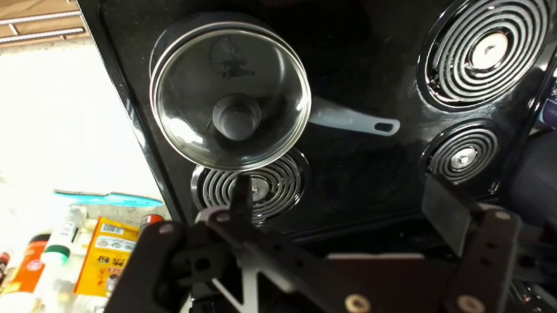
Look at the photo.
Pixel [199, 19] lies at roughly 0.37 m from the camera.
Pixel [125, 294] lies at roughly 0.08 m from the camera.
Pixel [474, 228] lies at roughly 0.11 m from the camera.
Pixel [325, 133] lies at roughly 0.58 m from the camera.
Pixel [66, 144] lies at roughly 0.55 m from the camera.
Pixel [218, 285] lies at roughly 0.11 m from the camera.
